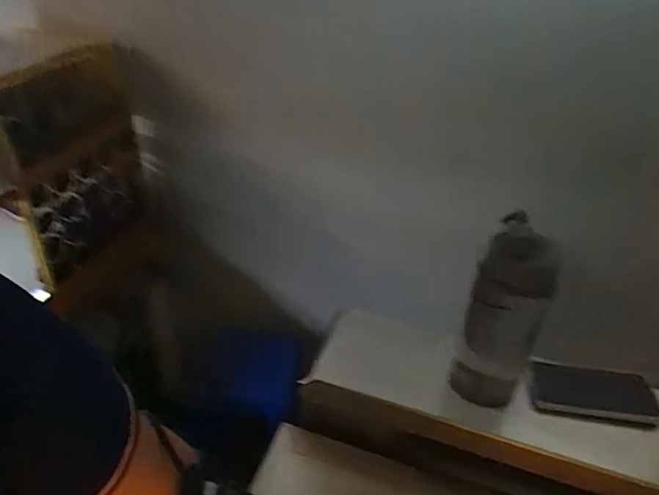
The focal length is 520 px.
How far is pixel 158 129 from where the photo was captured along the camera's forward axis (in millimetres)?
1464

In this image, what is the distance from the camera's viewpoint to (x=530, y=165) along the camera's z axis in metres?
0.960

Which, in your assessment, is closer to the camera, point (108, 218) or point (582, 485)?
point (582, 485)

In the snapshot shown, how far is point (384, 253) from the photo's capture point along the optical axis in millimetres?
1410

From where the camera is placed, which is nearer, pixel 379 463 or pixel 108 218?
pixel 379 463

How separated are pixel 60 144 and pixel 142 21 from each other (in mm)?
370

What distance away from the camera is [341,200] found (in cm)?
133.6

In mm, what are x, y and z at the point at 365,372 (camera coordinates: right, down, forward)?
(49, 173, 718)

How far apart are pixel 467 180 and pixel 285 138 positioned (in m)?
0.464

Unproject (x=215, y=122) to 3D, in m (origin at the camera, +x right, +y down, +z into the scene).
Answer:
(-0.301, -0.330, 1.367)

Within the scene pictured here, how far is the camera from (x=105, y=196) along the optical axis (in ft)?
4.617

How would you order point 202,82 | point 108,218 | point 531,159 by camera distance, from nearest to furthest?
1. point 531,159
2. point 202,82
3. point 108,218

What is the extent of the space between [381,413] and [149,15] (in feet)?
3.393

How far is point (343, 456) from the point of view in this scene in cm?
72.3

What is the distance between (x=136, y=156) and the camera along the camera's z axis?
1476 millimetres

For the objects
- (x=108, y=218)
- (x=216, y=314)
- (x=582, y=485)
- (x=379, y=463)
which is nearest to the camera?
(x=582, y=485)

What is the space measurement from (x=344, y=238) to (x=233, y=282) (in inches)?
16.48

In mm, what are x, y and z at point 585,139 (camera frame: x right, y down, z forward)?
(424, -179, 858)

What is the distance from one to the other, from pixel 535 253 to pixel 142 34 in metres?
1.106

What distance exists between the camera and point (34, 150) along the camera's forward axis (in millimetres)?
1264

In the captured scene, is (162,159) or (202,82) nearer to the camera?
(202,82)

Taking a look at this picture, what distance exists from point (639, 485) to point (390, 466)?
0.301 m

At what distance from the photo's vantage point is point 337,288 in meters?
1.592
